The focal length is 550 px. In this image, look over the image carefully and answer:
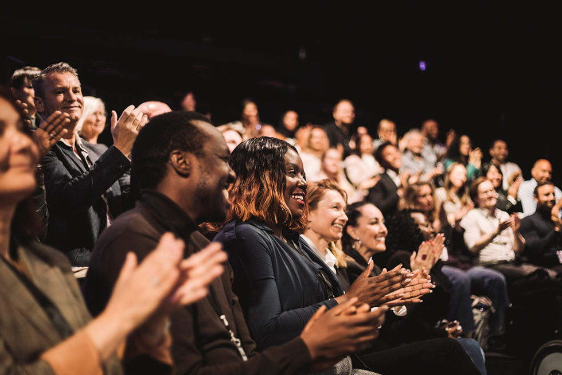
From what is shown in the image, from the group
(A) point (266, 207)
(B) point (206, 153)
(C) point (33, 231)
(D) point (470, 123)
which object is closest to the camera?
(C) point (33, 231)

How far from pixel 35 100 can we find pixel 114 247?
1.56 meters

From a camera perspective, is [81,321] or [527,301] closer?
[81,321]

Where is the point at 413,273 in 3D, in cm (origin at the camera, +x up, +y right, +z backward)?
(-35, 54, -223)

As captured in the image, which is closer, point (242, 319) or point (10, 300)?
point (10, 300)

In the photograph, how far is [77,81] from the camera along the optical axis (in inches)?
101

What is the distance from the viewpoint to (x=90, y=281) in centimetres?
130

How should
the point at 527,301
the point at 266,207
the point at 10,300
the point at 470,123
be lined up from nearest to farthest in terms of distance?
the point at 10,300 → the point at 266,207 → the point at 527,301 → the point at 470,123

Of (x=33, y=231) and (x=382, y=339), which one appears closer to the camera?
(x=33, y=231)

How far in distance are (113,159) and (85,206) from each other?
22cm

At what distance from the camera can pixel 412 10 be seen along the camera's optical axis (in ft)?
21.4

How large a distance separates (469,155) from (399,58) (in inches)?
66.7

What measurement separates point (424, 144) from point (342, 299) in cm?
539

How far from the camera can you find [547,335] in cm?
391

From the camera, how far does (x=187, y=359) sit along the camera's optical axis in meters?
1.27

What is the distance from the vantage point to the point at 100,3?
21.2 feet

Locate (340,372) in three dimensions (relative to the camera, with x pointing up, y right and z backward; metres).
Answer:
(-0.73, 0.24, -2.17)

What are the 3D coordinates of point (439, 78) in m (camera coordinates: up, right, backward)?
(1.57, 2.28, -7.89)

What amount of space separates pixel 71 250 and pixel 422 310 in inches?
90.7

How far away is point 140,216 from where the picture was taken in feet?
4.45

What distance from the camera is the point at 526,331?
414cm

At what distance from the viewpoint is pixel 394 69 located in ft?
26.5

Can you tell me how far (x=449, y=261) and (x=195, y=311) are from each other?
12.3 feet
